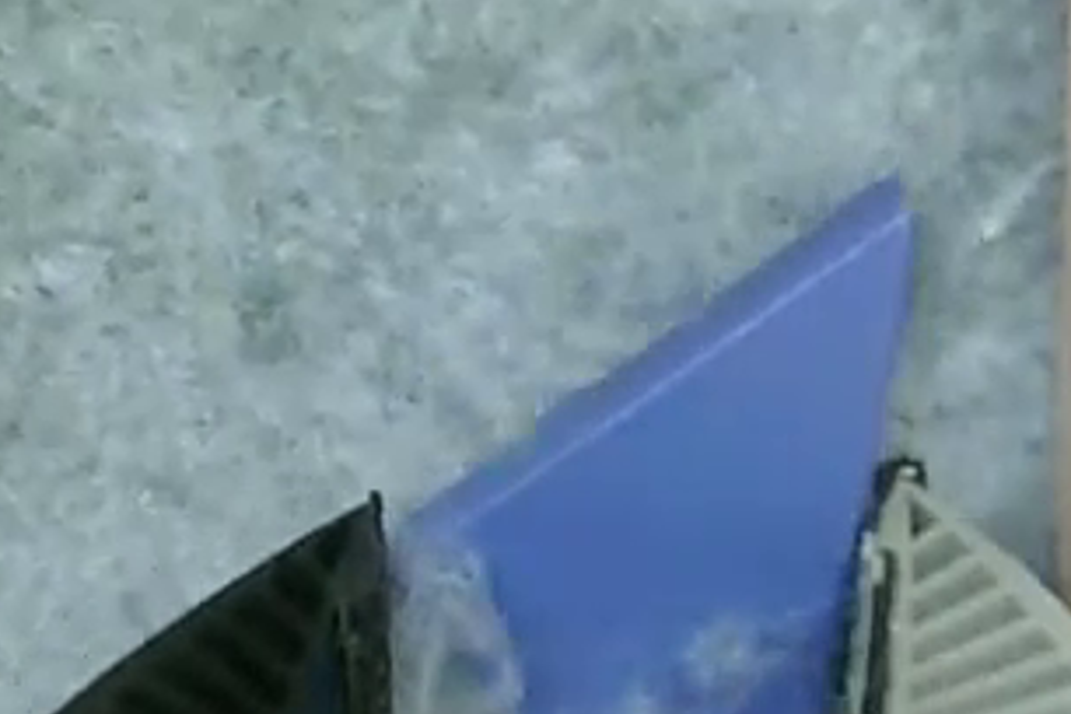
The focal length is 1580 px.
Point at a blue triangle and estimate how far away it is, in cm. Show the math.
Position in the image: (663, 540)
Edges: (418, 524), (849, 600)
Apparent span = √((849 - 418)² + (600 - 524)²) = 438 px
Physical span ≈ 3.3 cm
Distance = focal length × physical span / apparent span = 1580 × 3.3 / 438 = 11.9 cm
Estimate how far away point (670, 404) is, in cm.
11.3
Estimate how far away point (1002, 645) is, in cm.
10.4
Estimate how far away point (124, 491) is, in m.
0.128
